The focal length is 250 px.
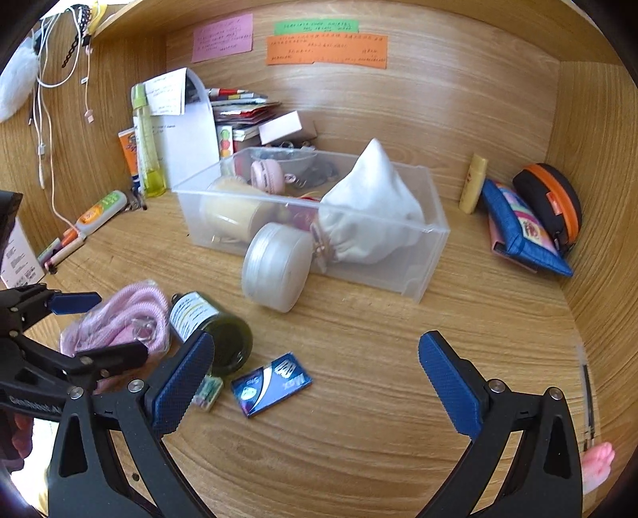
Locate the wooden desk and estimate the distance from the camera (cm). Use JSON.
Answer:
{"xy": [378, 358], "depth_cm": 16.3}

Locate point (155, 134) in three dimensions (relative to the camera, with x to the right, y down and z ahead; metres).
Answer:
(-0.291, -0.238, 0.333)

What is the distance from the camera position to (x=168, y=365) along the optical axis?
0.235 ft

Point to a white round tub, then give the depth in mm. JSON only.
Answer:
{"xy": [275, 266], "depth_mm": 156}

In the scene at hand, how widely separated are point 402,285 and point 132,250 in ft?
1.024

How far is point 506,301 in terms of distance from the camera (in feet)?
0.663

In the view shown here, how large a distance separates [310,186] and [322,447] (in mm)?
313

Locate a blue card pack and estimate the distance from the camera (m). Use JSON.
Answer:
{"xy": [270, 384], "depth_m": 0.139}

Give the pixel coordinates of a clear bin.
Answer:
(419, 255)

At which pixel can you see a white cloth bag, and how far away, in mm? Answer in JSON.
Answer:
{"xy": [371, 207], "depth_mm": 188}

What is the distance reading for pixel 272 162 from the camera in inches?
11.47

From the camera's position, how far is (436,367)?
0.275 ft

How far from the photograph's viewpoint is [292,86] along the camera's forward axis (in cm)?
34.3

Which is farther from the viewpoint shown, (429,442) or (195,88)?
(195,88)

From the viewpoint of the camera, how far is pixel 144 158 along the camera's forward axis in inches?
12.47

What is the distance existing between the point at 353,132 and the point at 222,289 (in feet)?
1.081

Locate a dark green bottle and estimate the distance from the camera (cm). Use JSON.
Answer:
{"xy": [211, 326], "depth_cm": 13.0}

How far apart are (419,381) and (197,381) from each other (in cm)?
14.1

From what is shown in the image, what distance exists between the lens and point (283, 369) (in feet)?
0.484

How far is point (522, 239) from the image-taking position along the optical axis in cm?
20.3

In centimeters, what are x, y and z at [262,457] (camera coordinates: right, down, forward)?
(-3.0, 11.1, 10.7)

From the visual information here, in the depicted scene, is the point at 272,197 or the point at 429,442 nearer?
the point at 429,442

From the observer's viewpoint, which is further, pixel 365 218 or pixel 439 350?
pixel 365 218
